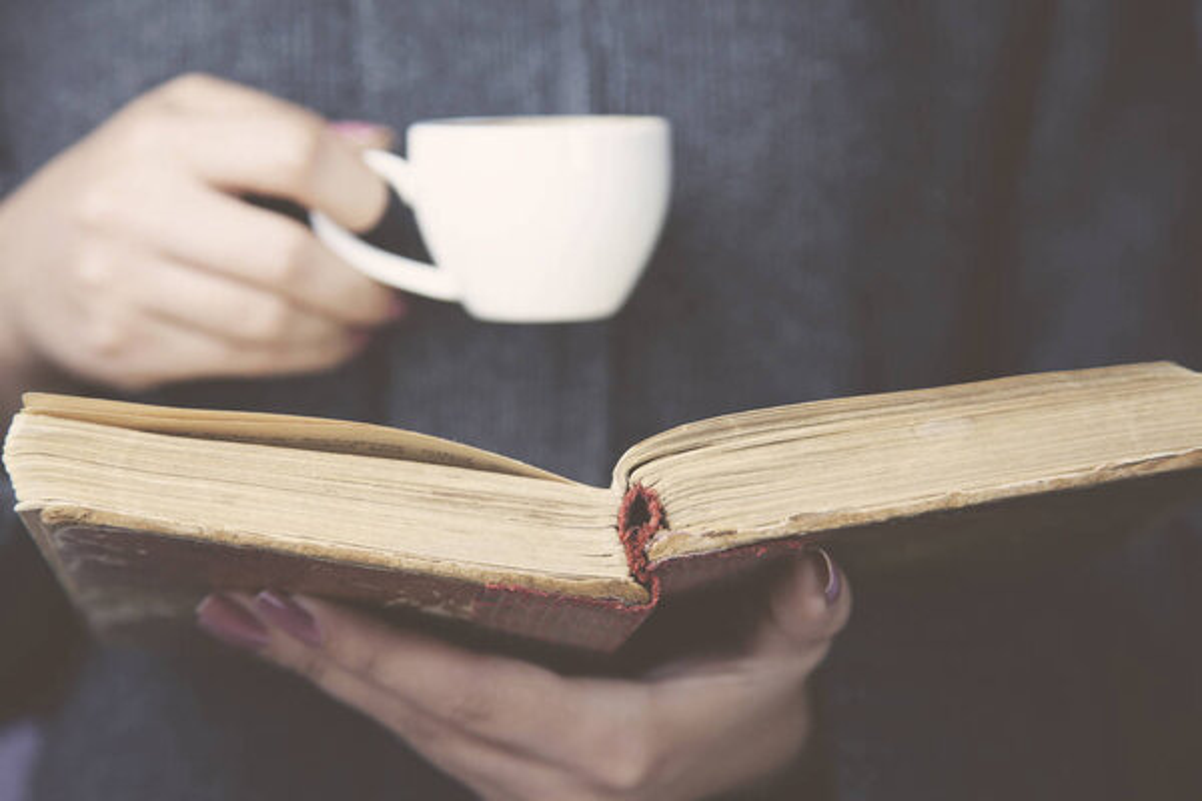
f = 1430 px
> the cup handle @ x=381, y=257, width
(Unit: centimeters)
~2.2 centimeters.
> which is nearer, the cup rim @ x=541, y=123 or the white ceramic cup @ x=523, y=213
The white ceramic cup.
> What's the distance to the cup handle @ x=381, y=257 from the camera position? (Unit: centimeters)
~35.0 centimeters.
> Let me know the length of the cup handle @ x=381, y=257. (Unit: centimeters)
~3.8 centimeters.
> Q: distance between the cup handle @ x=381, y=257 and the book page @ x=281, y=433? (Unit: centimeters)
~9.2 centimeters.
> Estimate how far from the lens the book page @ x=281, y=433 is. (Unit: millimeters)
~267 millimeters.
